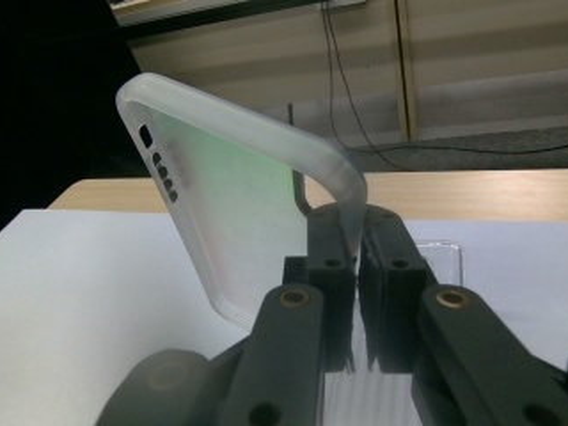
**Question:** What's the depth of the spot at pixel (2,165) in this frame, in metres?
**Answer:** Estimated at 1.1 m.

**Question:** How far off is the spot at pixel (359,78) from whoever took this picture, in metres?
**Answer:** That's 1.4 m.

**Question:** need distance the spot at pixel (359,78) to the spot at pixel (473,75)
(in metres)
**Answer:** About 0.4 m.

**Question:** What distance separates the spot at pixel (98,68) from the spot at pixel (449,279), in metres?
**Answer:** Around 1.3 m, point to point.

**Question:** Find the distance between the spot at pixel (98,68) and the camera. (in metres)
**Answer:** That's 1.2 m.

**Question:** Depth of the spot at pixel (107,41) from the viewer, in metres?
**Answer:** Looks like 1.2 m.

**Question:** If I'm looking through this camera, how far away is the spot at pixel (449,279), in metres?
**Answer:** Close to 0.3 m.

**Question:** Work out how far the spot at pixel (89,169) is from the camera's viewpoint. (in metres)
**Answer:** Looks like 1.5 m.

